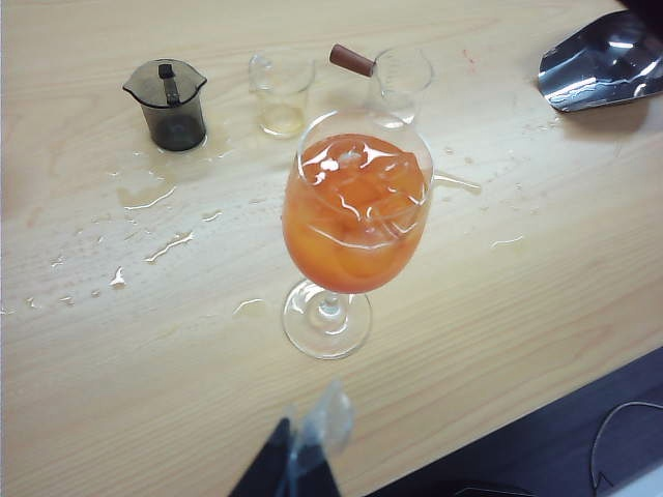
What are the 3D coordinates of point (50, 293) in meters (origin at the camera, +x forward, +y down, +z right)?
(0.371, 0.034, -0.227)

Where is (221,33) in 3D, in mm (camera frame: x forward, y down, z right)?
(531, -243, -134)

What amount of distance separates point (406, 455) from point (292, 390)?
0.095 metres

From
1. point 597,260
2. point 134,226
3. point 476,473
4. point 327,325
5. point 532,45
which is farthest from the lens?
point 476,473

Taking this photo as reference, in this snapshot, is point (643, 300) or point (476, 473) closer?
point (643, 300)

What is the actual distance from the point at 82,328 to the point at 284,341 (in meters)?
0.153

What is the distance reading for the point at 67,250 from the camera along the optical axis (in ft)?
1.278

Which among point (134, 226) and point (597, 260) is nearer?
point (134, 226)

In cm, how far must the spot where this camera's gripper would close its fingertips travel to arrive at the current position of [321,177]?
15.3

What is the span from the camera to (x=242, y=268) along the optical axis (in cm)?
39.9

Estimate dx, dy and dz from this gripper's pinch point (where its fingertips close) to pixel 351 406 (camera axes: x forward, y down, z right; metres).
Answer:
(0.260, 0.080, 0.018)

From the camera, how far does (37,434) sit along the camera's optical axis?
324mm

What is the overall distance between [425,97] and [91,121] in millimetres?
342

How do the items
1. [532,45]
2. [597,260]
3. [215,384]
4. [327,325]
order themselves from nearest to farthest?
[215,384], [327,325], [597,260], [532,45]

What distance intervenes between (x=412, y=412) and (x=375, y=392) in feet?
0.103

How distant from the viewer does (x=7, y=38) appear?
494 mm

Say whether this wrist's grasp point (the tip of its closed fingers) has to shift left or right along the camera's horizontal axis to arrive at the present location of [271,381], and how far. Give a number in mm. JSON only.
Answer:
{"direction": "left", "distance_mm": 43}

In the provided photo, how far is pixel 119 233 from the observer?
0.402 m

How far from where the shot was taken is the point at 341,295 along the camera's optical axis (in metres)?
0.393

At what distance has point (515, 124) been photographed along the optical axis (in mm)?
513

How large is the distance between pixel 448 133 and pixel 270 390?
317 mm

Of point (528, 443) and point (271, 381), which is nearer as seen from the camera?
point (271, 381)

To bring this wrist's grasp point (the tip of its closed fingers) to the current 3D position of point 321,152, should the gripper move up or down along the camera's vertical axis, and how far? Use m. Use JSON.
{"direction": "up", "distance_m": 0.086}

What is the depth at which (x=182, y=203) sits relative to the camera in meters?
0.422

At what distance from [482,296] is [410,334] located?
76 millimetres

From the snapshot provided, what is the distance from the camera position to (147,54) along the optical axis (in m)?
0.504

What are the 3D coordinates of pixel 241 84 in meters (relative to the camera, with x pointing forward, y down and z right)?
(0.498, -0.175, -0.104)
